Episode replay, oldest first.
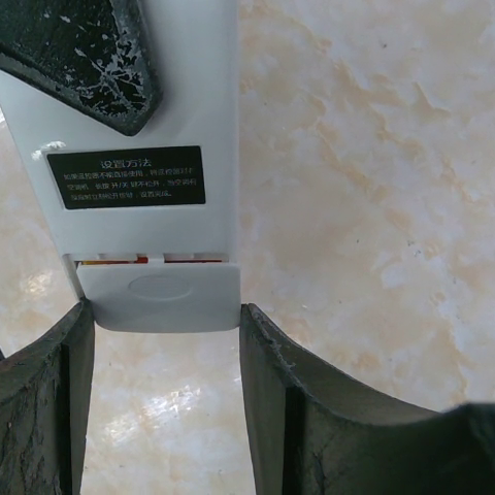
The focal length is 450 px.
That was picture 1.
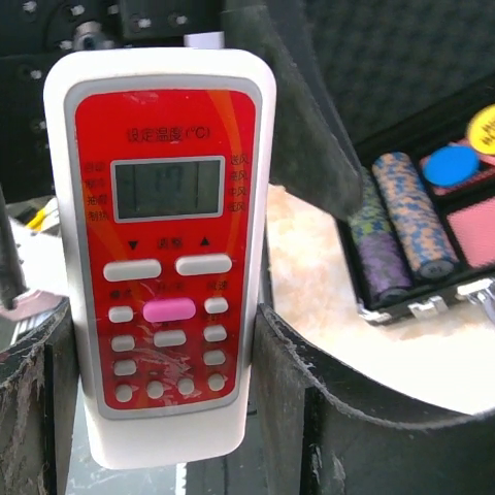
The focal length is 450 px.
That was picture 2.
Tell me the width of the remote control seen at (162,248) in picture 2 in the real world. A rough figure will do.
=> 5 centimetres
